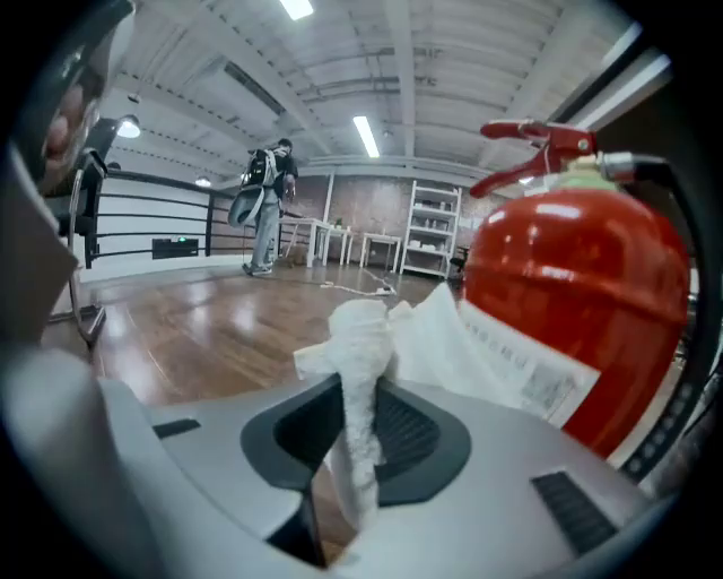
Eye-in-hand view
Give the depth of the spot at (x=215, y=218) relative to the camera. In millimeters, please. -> It's about 1847 mm away.
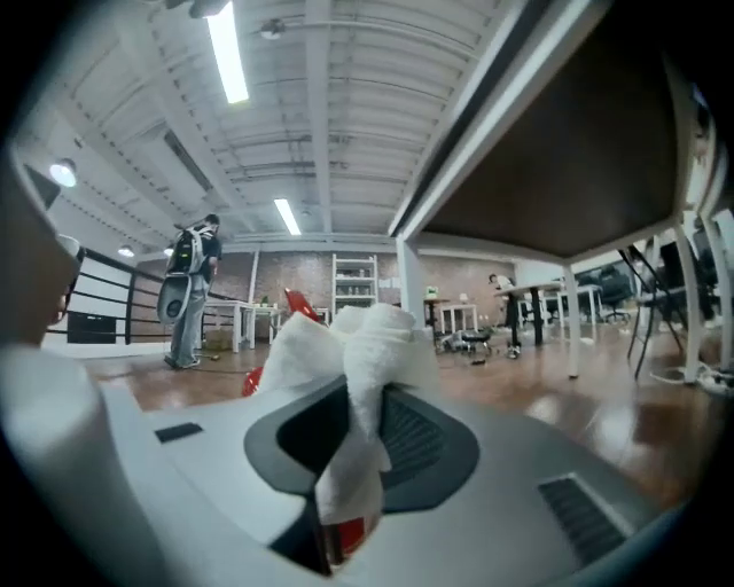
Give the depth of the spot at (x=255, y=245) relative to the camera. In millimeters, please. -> It's about 4096 mm away.
